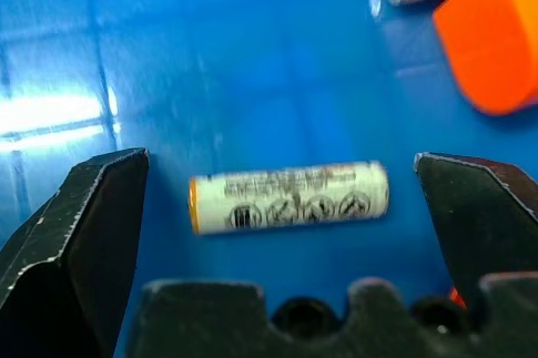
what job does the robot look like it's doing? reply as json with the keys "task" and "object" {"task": "picking up", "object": "battery"}
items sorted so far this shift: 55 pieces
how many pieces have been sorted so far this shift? 55 pieces
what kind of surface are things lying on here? they're on a shiny blue surface with faint grid lines.
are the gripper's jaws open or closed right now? the gripper is open, with its jaws apart.
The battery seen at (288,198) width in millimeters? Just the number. 13
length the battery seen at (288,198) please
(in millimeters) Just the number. 44
